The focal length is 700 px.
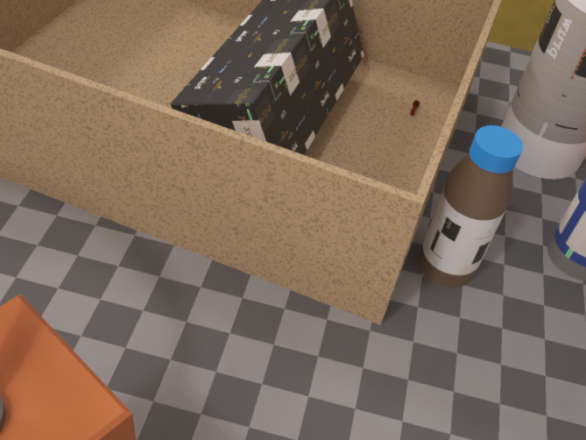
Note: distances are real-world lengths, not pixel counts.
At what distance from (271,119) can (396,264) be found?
140 mm

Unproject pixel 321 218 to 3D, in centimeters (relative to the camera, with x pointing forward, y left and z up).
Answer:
(42.8, -1.8, 0.1)

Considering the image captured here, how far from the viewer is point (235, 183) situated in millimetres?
437

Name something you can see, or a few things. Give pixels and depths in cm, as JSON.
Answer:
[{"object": "box", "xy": [278, 72], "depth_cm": 49.8}]

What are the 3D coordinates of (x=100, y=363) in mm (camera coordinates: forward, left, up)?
(435, 120, -89)

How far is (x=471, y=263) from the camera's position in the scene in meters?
0.488

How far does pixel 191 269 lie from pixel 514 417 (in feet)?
0.774

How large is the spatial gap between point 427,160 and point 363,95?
9.6 cm

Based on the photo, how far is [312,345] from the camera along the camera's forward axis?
460 millimetres

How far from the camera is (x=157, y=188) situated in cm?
46.9

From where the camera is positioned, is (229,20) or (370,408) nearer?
(370,408)

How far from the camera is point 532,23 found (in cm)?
91.7

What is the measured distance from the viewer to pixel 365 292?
460mm

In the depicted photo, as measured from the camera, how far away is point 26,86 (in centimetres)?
45.0

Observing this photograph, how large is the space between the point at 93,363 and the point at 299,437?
0.444 ft

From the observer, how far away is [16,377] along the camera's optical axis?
263 millimetres

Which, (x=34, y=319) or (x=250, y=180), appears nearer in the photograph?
(x=34, y=319)

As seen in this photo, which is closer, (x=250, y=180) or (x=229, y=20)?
(x=250, y=180)
